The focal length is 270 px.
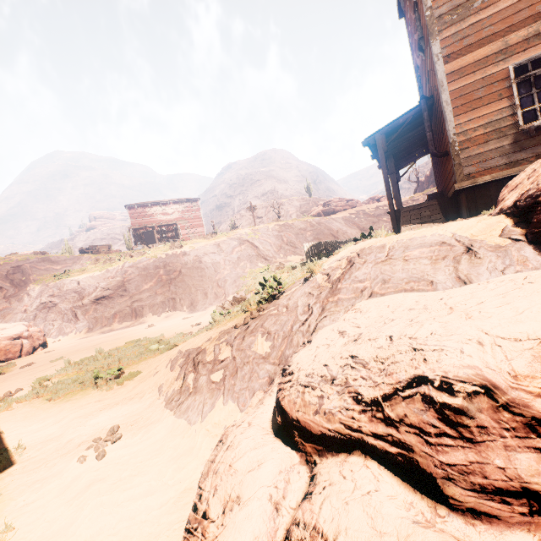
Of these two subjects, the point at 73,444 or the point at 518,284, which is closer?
the point at 518,284

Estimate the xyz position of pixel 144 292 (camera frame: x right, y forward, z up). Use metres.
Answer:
(-10.19, 21.81, -1.81)

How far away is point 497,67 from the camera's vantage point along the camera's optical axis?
6.35 metres

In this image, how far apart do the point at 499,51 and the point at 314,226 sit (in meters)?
22.5

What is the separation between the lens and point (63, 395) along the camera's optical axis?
277 inches

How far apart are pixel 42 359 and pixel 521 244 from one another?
696 inches

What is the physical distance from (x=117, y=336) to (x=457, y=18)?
758 inches

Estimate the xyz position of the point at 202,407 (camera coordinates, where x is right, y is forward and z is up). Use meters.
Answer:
(-1.14, 4.52, -2.28)

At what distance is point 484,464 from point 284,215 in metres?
52.3

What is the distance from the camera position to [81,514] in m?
3.05

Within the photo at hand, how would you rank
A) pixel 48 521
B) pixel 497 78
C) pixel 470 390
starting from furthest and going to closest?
pixel 497 78 > pixel 48 521 > pixel 470 390

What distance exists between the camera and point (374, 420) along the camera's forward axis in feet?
5.44

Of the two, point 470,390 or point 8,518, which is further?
point 8,518

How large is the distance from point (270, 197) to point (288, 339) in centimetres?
6405

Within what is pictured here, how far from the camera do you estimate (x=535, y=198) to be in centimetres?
318

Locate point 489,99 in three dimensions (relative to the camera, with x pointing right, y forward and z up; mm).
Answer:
(5244, 6492, 4108)

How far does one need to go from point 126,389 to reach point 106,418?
1362 mm

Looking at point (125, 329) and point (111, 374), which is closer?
point (111, 374)

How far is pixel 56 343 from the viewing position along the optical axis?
18219 mm

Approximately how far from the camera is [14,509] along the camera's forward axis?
3.36 metres

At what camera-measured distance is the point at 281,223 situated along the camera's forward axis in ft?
97.6

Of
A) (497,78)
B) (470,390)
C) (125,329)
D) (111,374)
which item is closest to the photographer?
(470,390)

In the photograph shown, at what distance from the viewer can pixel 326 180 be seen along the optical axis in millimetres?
79812
